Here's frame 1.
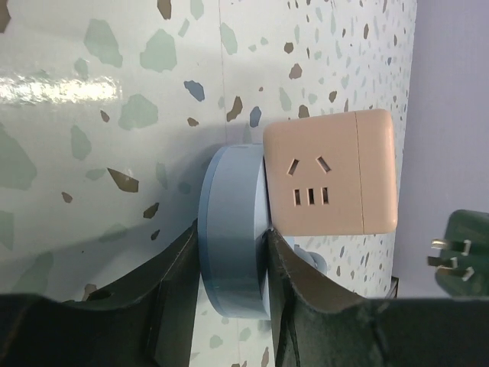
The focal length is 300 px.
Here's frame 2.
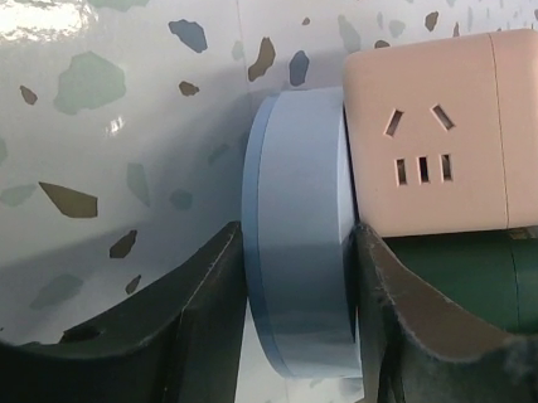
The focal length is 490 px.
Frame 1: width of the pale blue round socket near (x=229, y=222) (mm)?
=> 31 mm.
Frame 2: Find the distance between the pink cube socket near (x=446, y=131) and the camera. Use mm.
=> 136 mm.
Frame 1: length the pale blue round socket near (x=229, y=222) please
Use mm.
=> 86 mm.
